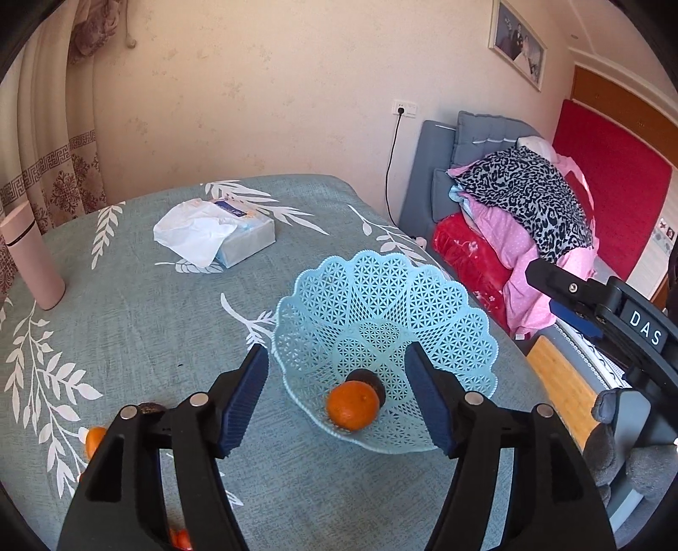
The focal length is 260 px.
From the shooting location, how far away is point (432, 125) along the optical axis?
1282mm

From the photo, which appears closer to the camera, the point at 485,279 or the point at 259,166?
the point at 259,166

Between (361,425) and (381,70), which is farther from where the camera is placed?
(381,70)

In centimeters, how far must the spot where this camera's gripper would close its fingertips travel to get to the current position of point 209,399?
7.2

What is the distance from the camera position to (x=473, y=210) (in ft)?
4.15

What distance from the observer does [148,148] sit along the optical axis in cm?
77.2

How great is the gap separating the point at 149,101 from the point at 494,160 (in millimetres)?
1807

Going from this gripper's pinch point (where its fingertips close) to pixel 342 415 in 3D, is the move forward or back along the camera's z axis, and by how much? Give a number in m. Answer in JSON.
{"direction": "forward", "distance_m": 0.037}

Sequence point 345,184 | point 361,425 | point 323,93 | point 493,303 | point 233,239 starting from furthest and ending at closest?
point 493,303 → point 323,93 → point 345,184 → point 233,239 → point 361,425

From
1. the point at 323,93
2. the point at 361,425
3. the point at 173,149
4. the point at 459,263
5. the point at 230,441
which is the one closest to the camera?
the point at 230,441

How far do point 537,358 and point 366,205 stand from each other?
1009 millimetres

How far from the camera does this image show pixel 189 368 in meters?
0.22

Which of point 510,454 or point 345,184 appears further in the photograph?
point 345,184

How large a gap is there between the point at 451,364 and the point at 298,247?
26.1 centimetres

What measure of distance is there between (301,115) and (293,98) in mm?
98

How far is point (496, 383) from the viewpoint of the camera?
0.19 metres

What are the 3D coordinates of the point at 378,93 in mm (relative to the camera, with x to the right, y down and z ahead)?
(217, -963, 1091)

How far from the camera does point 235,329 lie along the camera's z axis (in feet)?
0.87

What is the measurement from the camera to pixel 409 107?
1212 mm

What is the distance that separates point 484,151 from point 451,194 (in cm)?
40.4

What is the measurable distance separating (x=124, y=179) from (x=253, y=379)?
1210 millimetres

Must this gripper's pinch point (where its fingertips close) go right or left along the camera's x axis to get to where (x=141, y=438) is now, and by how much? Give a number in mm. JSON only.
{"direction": "left", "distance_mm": 59}

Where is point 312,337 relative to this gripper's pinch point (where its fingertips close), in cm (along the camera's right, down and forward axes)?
(-2.4, 2.3, 12.6)

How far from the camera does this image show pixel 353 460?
182 mm

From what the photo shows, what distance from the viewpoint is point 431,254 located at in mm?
1520

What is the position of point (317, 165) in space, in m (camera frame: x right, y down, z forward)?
(-0.094, -0.578, 1.231)

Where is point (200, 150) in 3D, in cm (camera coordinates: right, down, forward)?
(-58.2, -55.2, 90.8)
